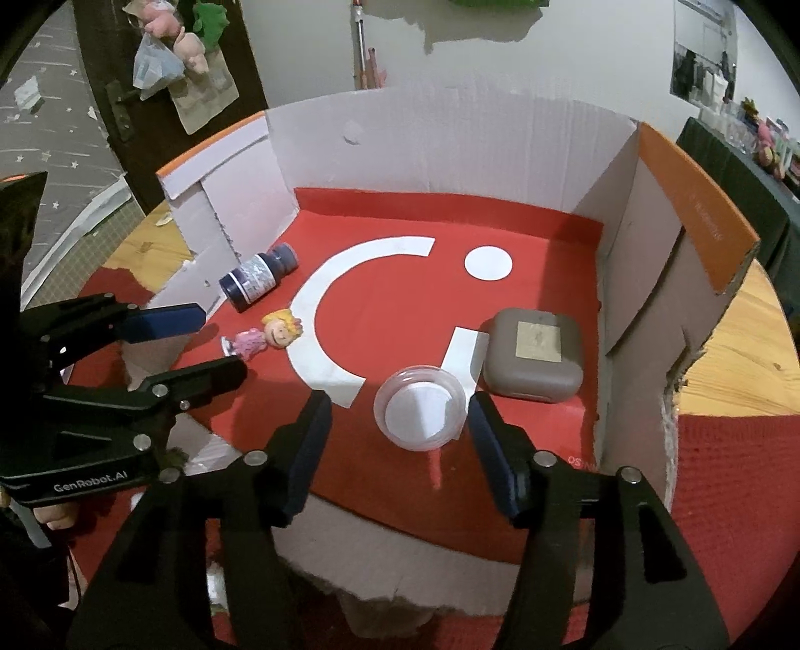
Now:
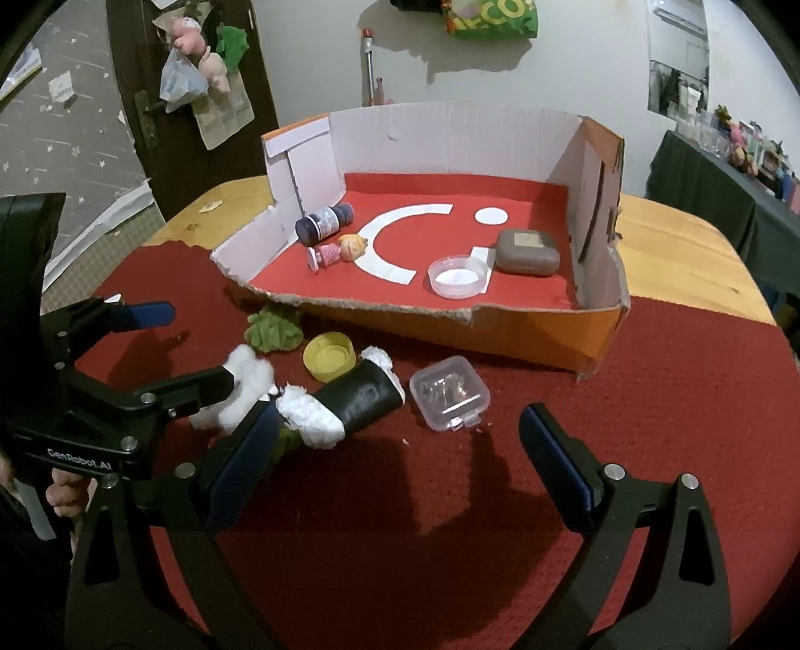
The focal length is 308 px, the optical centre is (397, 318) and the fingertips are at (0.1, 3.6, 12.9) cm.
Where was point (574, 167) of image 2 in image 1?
[616, 195]
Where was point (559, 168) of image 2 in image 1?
[594, 194]
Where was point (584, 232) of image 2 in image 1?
[623, 317]
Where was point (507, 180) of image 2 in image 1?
[515, 205]
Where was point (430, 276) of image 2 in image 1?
[382, 401]
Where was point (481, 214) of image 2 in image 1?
[473, 259]
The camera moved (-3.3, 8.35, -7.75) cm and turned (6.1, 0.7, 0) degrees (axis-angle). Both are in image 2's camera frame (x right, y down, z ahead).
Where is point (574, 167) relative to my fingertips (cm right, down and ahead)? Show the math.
In image 1: (616, 195)
Lens distortion: too large to triangulate
Estimated depth ~ 23.4 cm
Right of the camera ~ 17.0 cm
Down from the camera ~ -14.5 cm
From the fingertips = (right, down, depth) - fingertips = (17.0, -14.5, 23.4) - (0.1, 3.6, 12.9) = (16.9, -18.1, 10.5) cm
Between the fingers? no
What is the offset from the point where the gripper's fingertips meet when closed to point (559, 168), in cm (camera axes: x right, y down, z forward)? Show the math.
In image 1: (594, 194)
Lens distortion: too large to triangulate
Estimated depth ~ 24.2 cm
Right of the camera ~ 15.7 cm
Down from the camera ~ -14.5 cm
From the fingertips = (right, down, depth) - fingertips = (15.7, -14.5, 24.2) - (0.1, 3.6, 12.9) = (15.6, -18.1, 11.3) cm
Between the fingers? no
